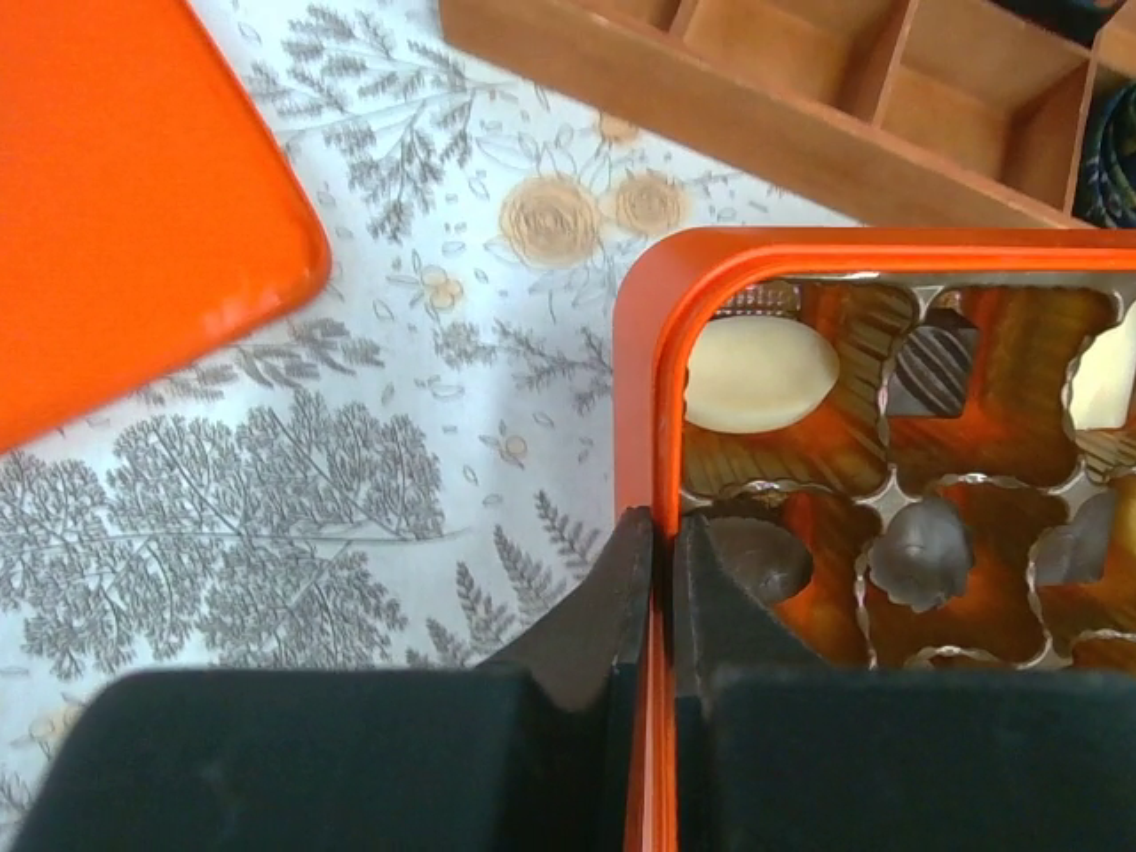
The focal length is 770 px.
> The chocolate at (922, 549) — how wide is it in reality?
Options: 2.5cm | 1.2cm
2.5cm
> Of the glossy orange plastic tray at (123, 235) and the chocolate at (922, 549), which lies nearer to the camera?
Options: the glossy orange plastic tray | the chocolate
the chocolate
